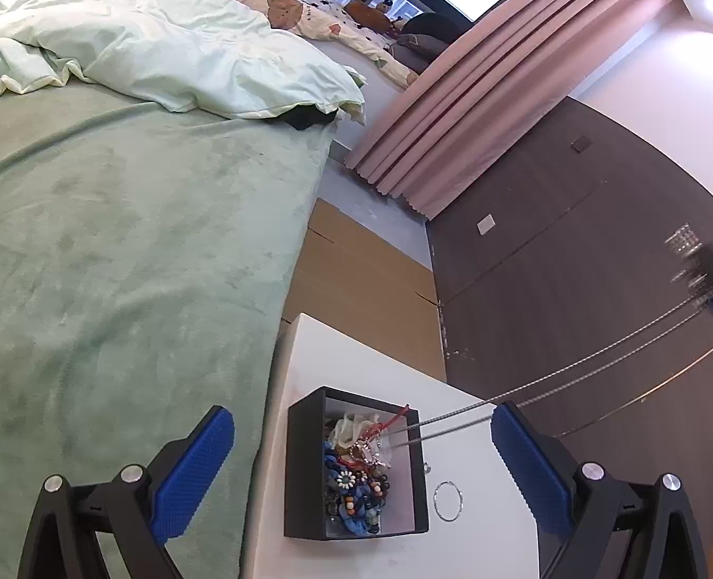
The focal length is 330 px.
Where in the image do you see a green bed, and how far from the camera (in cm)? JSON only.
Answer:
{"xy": [99, 267], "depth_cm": 22.4}

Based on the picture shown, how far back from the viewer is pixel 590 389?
2.270 feet

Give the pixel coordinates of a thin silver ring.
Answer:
[448,501]

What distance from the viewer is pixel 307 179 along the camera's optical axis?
1.797 ft

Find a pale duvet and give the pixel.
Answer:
[152,45]

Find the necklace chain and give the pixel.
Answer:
[573,365]

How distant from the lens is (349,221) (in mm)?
1421

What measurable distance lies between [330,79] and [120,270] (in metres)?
0.625

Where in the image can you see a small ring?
[427,468]

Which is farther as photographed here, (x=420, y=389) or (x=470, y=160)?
(x=470, y=160)

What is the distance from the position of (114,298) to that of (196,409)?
0.118 m

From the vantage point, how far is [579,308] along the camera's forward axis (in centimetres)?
84.5

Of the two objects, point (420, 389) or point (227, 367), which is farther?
point (420, 389)

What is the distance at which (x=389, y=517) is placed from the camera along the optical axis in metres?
0.245

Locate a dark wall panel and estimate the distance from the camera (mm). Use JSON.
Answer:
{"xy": [575, 267], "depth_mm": 918}

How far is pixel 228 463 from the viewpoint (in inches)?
8.42

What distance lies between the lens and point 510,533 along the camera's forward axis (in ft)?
1.076

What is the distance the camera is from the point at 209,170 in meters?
0.392

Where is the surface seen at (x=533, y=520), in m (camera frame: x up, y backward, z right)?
(-0.368, -0.367, 0.287)

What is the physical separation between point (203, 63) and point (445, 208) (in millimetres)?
1602

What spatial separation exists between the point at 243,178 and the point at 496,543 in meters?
0.621

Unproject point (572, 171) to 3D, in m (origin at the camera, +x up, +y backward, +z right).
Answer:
(0.515, -1.081, 0.901)

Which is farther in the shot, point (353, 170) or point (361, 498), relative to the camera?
point (353, 170)
